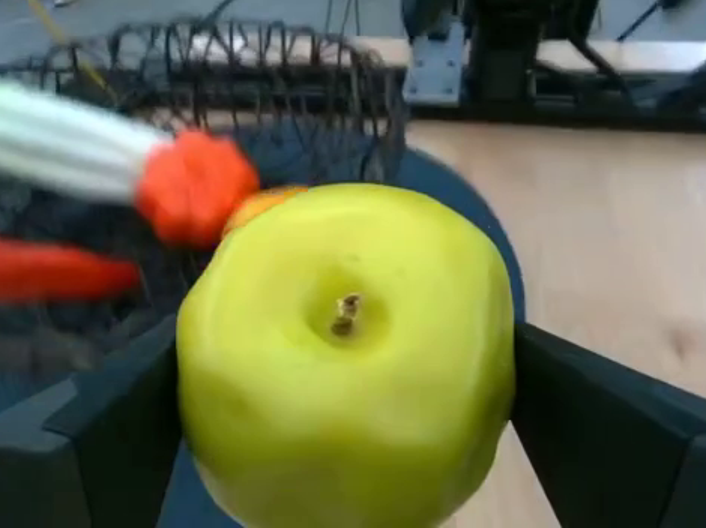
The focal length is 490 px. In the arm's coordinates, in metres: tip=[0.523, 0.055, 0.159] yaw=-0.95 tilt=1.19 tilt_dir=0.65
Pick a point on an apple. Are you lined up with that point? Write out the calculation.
Apple: at (344, 348)
Spot straight below the gripper: (344, 347)
Offset right in the image ~ 0.000 m
Offset up in the image ~ -0.019 m
Image right, in the arm's axes = (cos(yaw), sin(yaw)) = (cos(-0.95), sin(-0.95)) = (0.582, -0.813)
Image up, in the arm's axes = (-sin(yaw), cos(yaw)) = (0.813, 0.582)
Move = offset right * image right + offset up * image up = 0.000 * (0.582, -0.813) + (-0.019) * (0.813, 0.582) = (-0.015, -0.011) m
New position = tip + move = (0.523, 0.055) + (-0.015, -0.011) = (0.508, 0.044) m
Length of the move = sqrt((-0.015)**2 + (-0.011)**2) = 0.019 m
Lined up (within 0.02 m)? 0.019 < 0.02, so yes
